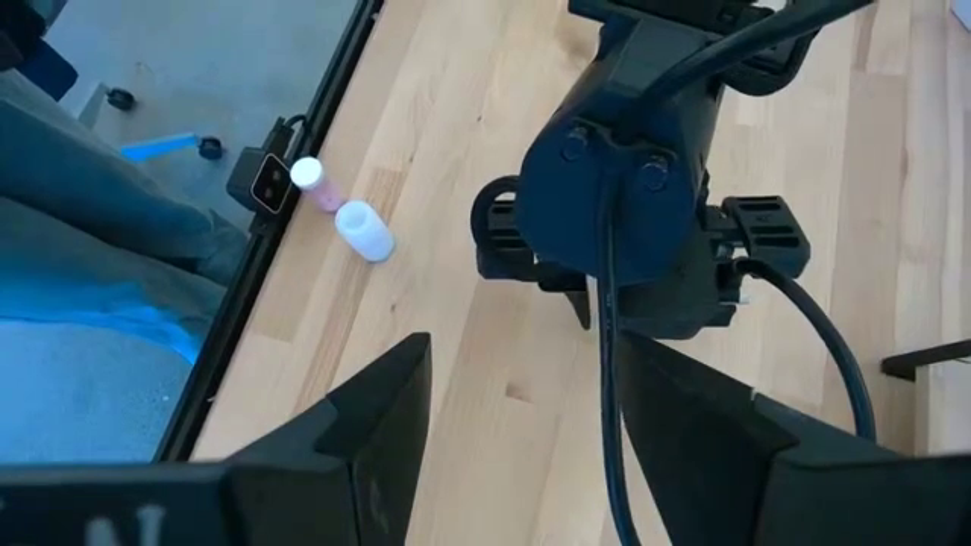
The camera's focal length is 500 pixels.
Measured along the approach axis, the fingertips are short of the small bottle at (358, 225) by 28.1 centimeters.
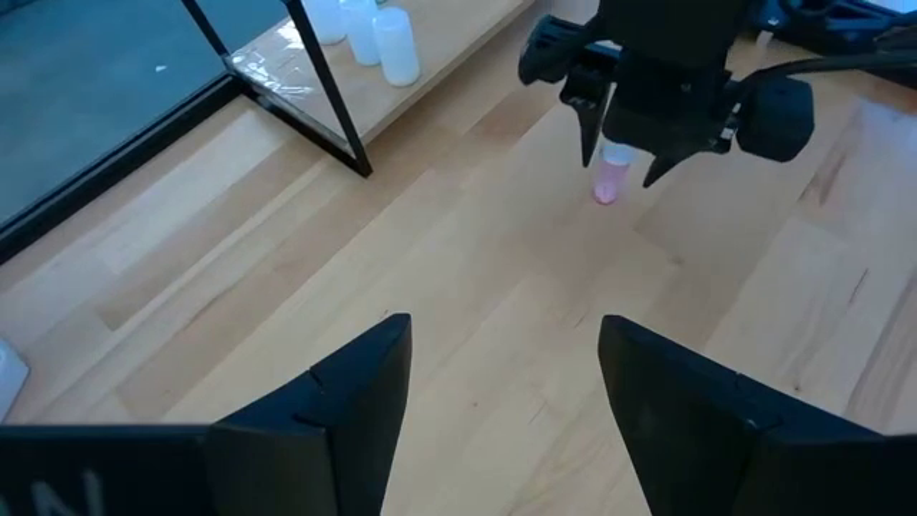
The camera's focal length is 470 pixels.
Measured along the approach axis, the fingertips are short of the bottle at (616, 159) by 27.1 centimeters.
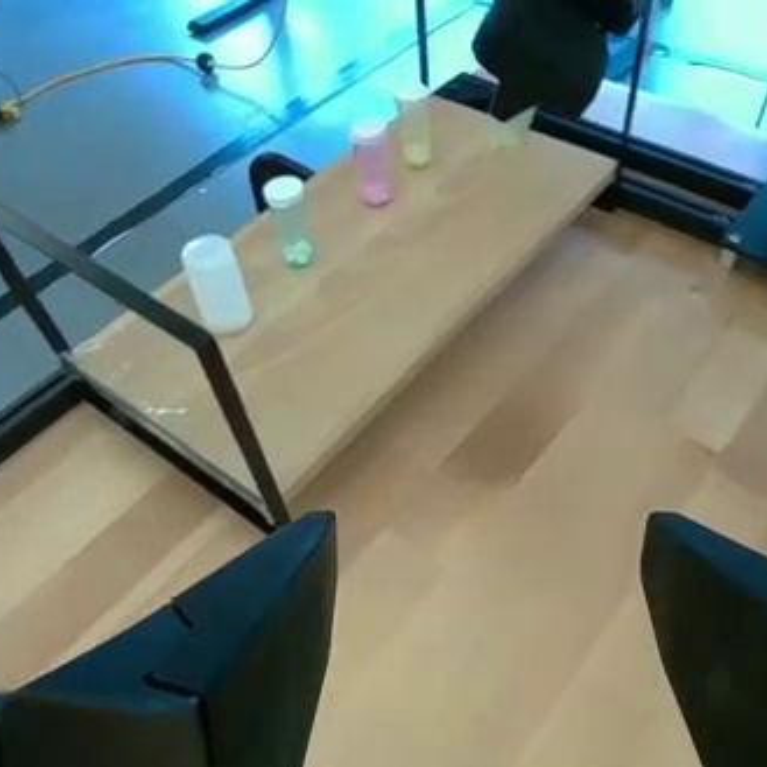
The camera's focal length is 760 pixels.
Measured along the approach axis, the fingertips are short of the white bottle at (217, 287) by 38.6 centimeters.
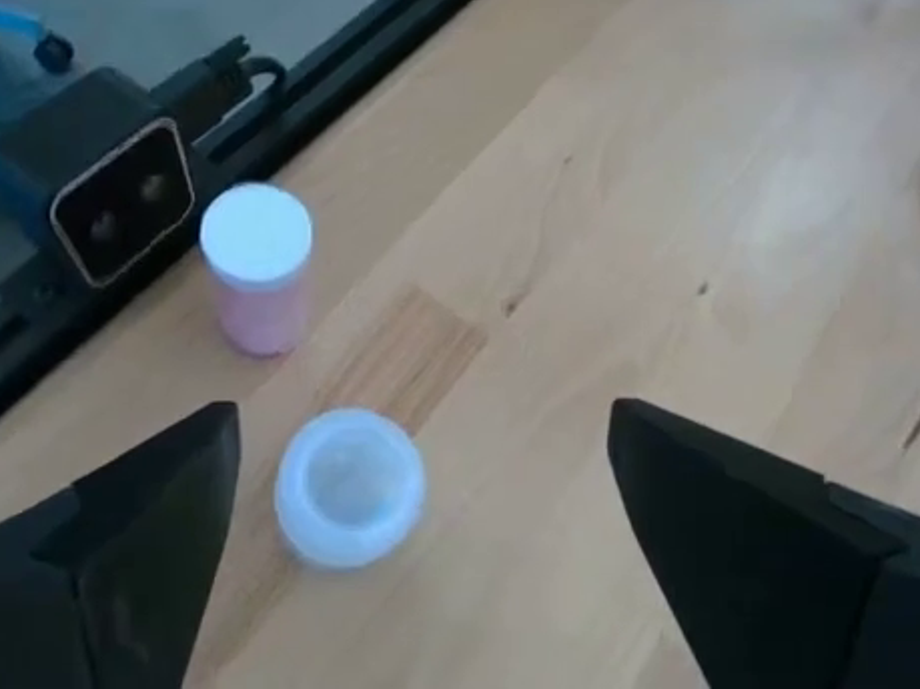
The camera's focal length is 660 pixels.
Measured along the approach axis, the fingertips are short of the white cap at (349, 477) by 2.3 centimeters.
